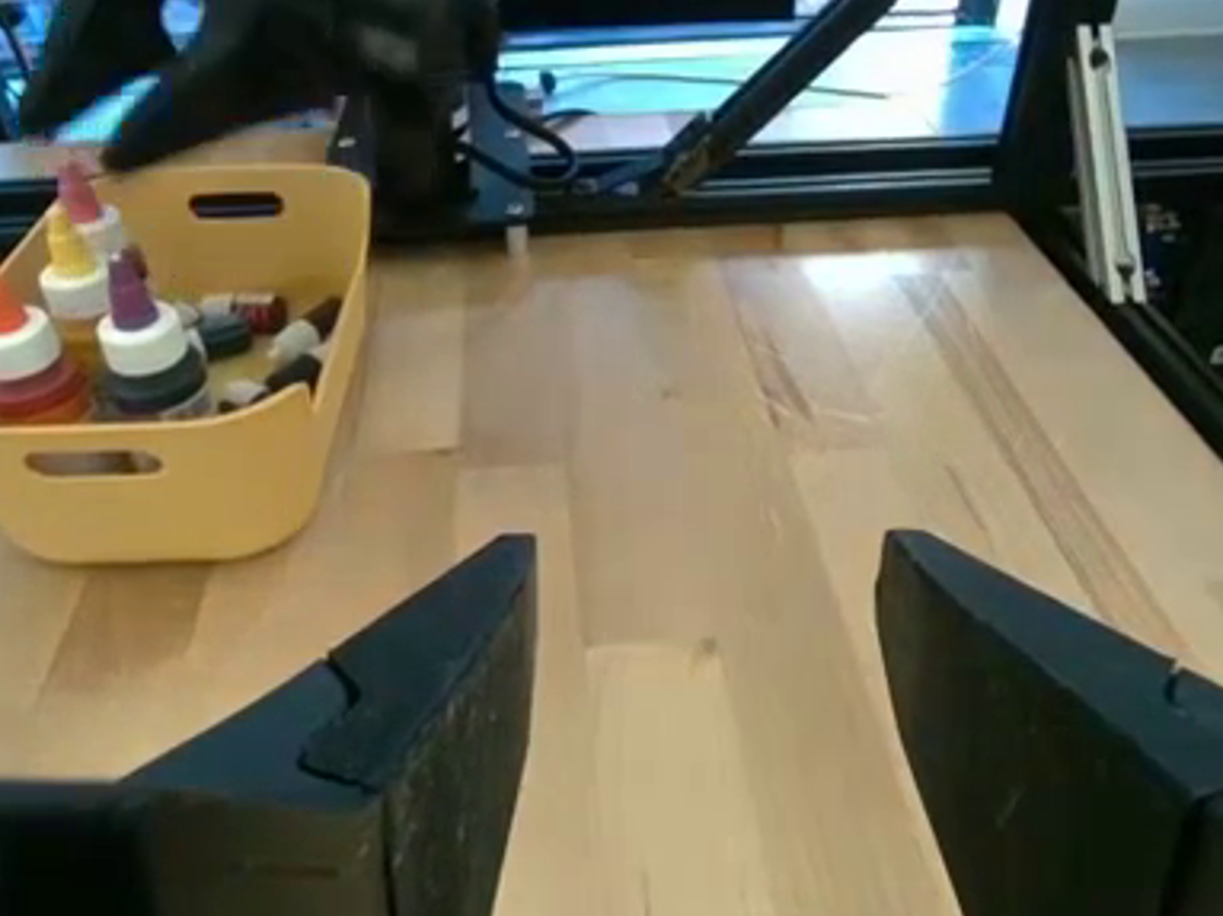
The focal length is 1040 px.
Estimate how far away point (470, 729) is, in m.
0.079
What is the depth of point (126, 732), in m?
0.336
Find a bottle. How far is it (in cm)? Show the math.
Pixel: (151, 387)
Opposite edges: (100, 340), (186, 335)
Apparent size = sqrt((186 - 100)**2 + (340 - 335)**2) = 86 px
True size ~ 2.8 cm
Depth = focal length * true size / apparent size = 1040 * 2.8 / 86 = 33.9 cm
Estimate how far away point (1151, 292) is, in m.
0.652
